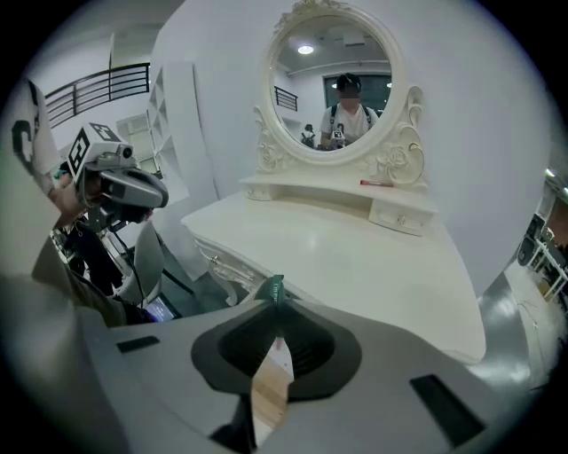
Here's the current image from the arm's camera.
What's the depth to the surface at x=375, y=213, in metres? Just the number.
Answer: 0.333
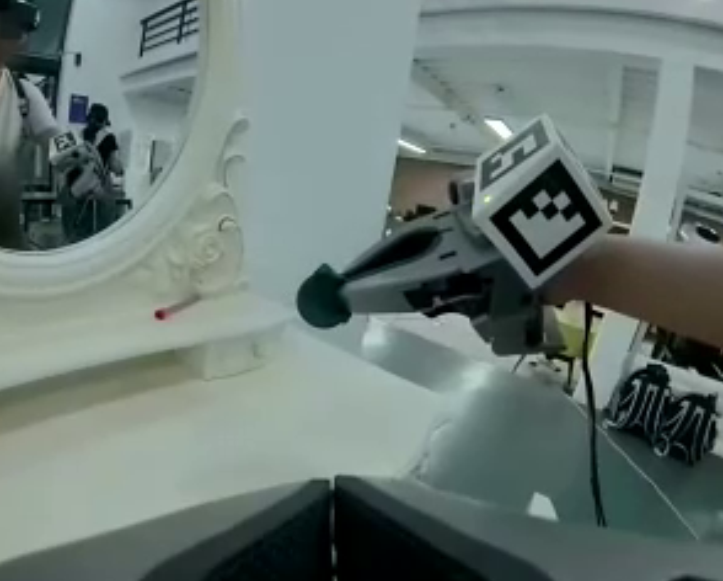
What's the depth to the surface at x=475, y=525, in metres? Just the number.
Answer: 0.075
